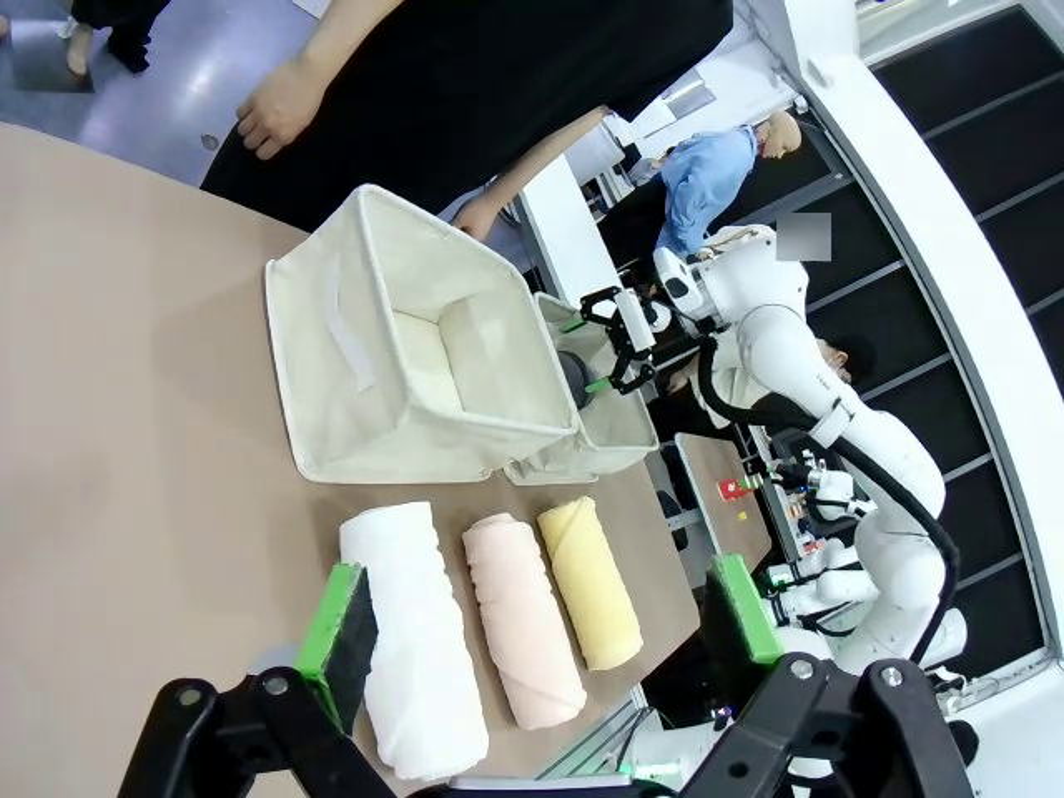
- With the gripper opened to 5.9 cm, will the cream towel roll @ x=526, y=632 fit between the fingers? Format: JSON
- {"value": false}
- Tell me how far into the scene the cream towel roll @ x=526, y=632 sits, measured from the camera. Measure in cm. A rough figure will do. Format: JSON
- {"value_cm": 54}
